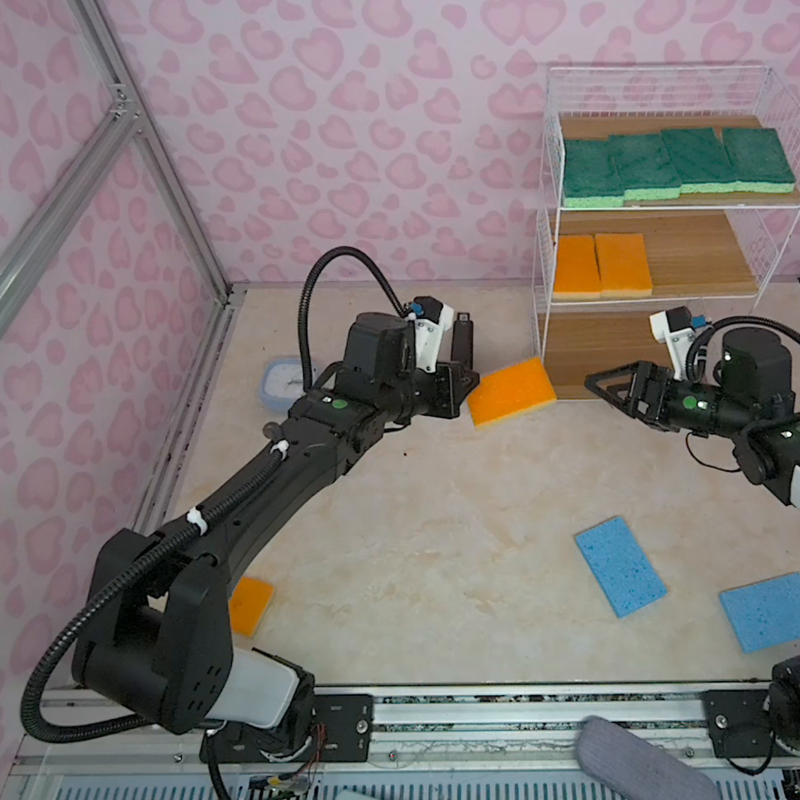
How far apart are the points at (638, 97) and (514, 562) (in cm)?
72.3
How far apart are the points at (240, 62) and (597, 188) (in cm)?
58.7
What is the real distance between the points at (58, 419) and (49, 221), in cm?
26.1
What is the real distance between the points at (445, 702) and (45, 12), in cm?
101.6
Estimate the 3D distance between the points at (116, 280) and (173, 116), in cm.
27.6
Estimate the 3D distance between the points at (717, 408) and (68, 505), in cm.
84.9
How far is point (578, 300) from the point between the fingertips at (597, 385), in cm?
14.0
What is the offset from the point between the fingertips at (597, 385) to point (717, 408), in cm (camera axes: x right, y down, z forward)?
11.3, 1.7, -10.8
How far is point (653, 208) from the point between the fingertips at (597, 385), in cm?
22.9
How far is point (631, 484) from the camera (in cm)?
96.2
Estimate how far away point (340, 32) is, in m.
0.903
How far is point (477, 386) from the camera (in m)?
0.829
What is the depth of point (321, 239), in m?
1.187
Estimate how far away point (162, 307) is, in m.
1.079
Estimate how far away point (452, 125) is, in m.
1.009
